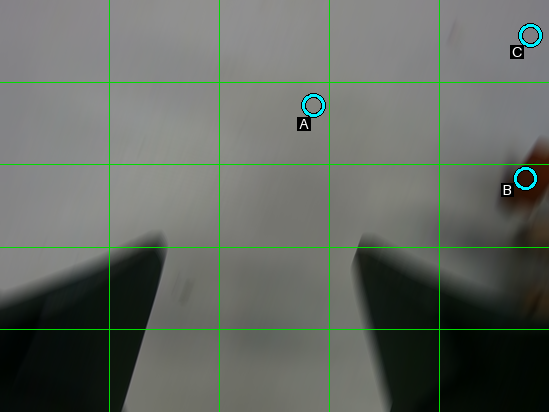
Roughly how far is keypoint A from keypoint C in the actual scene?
Around 10.6 inches

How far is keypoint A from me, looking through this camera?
Around 11.6 inches

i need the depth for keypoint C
Around 14.1 inches

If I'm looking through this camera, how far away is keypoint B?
Around 12.7 inches

